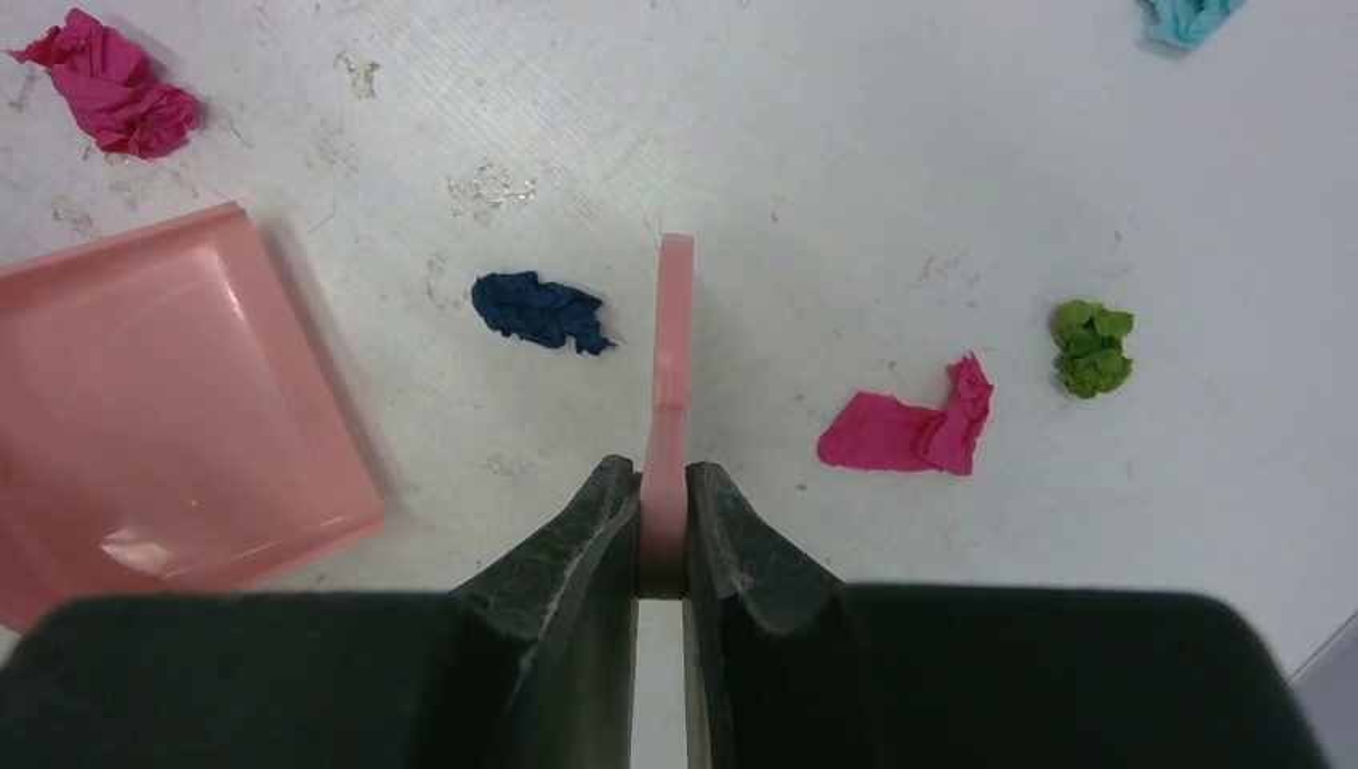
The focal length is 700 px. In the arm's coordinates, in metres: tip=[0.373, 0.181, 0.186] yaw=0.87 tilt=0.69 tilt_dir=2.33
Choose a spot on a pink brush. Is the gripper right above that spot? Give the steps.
Pink brush: at (662, 479)
Where the gripper would land: (629, 352)
Offset right in the image ≈ -0.002 m
Offset up in the image ≈ 0.007 m (as if seen from straight overhead; perspective puts the point's pixel below the landing spot)
Image right, in the arm's axes = (cos(yaw), sin(yaw)) = (cos(0.87), sin(0.87)) = (0.645, 0.764)
Image up, in the arm's axes = (-sin(yaw), cos(yaw)) = (-0.764, 0.645)
Move = offset right × image right + offset up × image up = -0.002 × (0.645, 0.764) + 0.007 × (-0.764, 0.645) = (-0.007, 0.003) m
Target = tip + move = (0.373, 0.181) + (-0.007, 0.003) = (0.366, 0.184) m
Length of the move = √((-0.007)² + 0.003²) = 0.008 m
Lined up (within 0.02 m)? 0.008 < 0.02, so yes
